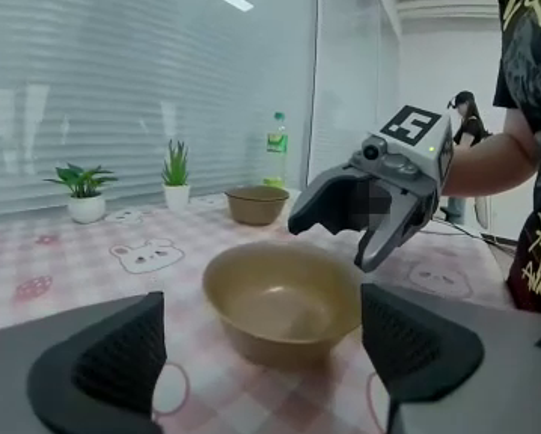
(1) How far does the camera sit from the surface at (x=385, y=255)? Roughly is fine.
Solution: 189 millimetres.
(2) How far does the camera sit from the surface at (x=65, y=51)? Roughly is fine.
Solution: 251 millimetres.
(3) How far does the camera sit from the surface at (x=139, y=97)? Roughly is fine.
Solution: 396 millimetres.
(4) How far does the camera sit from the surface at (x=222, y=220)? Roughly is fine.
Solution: 405 millimetres.
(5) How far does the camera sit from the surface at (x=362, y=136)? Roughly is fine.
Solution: 1481 millimetres.
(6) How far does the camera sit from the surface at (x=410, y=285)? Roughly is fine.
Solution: 245 millimetres.
